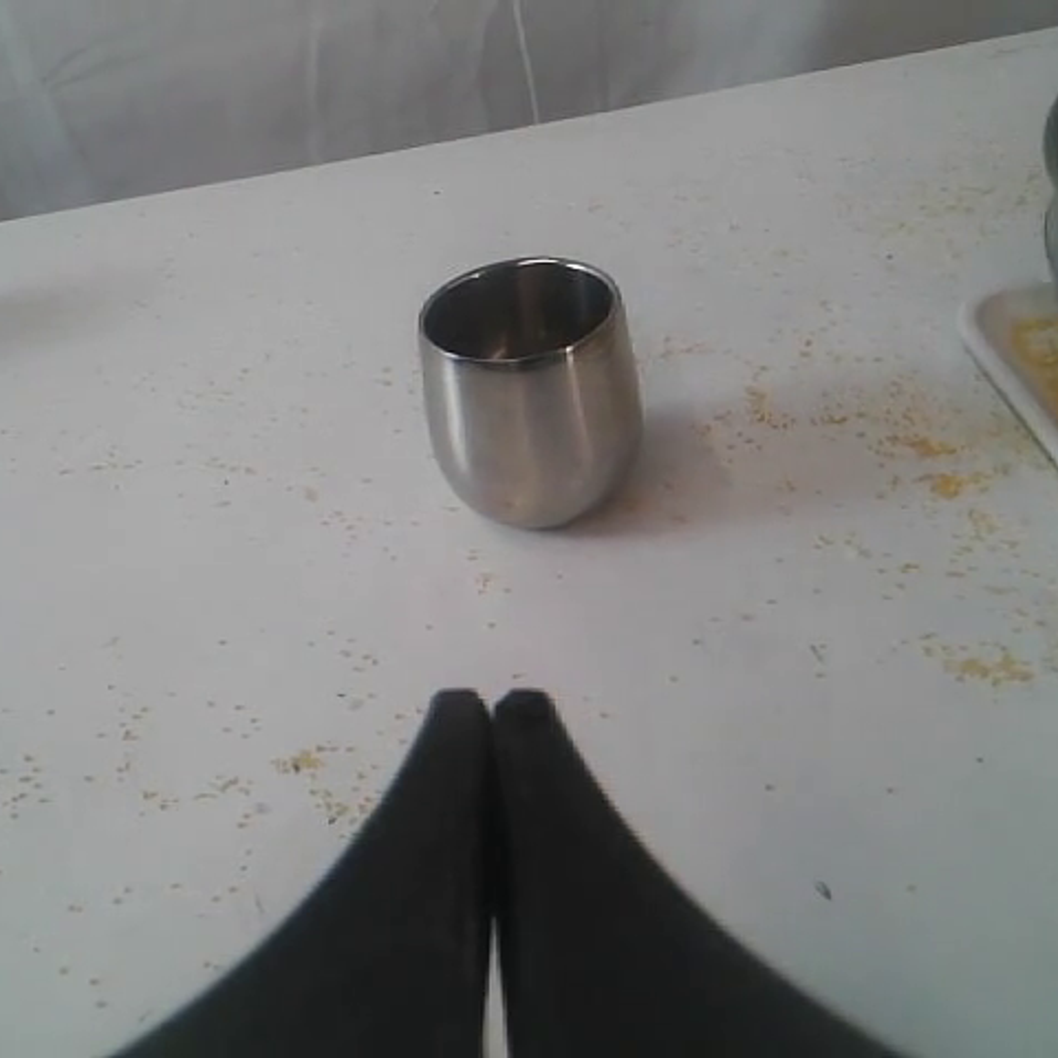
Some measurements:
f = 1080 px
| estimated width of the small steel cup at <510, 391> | 7 cm |
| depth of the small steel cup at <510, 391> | 33 cm |
